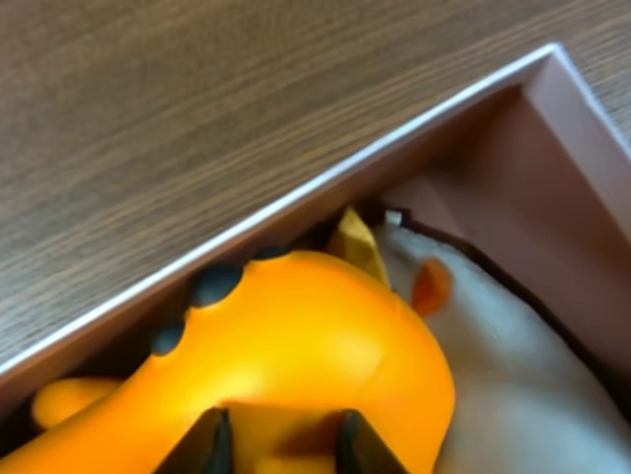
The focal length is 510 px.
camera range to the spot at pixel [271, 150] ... 19 centimeters
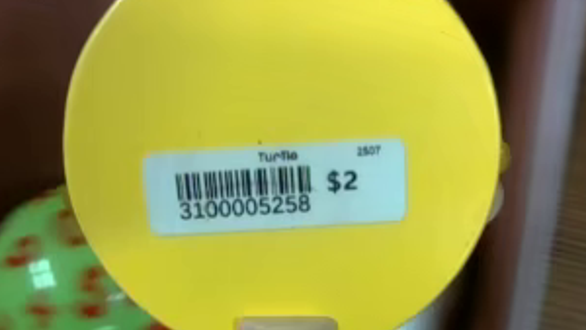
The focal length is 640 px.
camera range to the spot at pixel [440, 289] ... 7 centimeters
